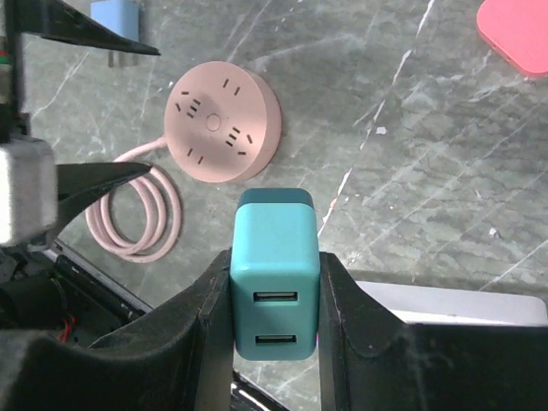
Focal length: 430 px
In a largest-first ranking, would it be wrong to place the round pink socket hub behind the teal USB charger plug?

Yes.

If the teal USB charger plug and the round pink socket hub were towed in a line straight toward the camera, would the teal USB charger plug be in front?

Yes.

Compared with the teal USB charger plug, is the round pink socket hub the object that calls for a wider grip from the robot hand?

Yes.

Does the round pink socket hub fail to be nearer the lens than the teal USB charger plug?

Yes.

